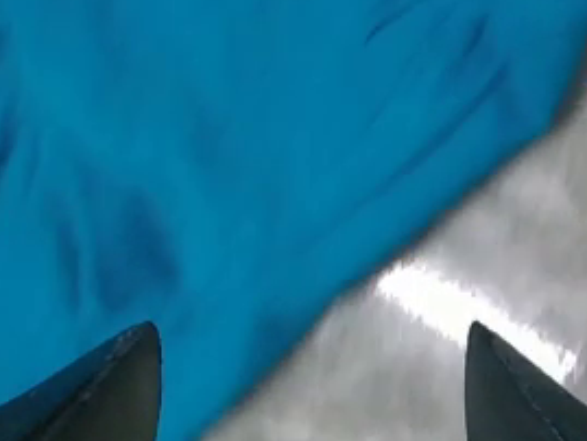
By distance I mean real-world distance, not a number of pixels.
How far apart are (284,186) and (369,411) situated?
0.227 ft

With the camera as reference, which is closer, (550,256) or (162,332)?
(550,256)

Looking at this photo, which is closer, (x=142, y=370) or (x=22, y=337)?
(x=142, y=370)

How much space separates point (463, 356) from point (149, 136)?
12.1 centimetres

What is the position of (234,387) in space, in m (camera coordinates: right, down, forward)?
(-0.018, 0.052, 0.268)

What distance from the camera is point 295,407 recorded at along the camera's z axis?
0.263m

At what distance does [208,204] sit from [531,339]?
10.3cm

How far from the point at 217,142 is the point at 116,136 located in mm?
45

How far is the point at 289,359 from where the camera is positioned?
263 millimetres

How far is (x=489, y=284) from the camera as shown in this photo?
221 millimetres

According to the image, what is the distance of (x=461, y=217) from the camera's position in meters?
0.224

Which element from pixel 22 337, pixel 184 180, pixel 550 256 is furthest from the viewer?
pixel 22 337

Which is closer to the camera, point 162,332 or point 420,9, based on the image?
point 420,9

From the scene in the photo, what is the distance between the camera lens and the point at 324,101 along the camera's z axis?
23.8 centimetres

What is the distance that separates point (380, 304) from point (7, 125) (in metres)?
0.164

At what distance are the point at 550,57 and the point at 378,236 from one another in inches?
2.49

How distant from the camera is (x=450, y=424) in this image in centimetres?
23.1

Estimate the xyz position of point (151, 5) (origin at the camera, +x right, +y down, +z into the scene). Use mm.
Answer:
(-44, -67, 274)

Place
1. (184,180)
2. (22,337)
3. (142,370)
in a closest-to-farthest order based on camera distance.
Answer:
(142,370)
(184,180)
(22,337)

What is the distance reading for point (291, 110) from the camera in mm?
245

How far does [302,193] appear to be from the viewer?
24.0cm

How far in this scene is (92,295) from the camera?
0.307 m

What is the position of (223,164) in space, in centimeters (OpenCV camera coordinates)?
(-2.0, -1.6, 25.6)
